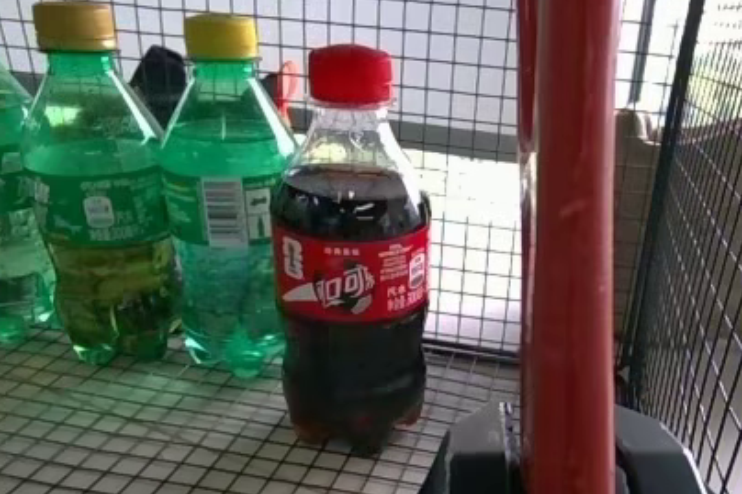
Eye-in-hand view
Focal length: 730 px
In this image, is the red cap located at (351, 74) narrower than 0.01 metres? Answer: No.
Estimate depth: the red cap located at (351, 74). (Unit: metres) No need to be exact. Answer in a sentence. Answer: In camera coordinates, the red cap located at (351, 74) has a depth of 0.25 metres.
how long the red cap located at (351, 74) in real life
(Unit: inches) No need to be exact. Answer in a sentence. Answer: The span of the red cap located at (351, 74) along its longest direction is 1 inch.
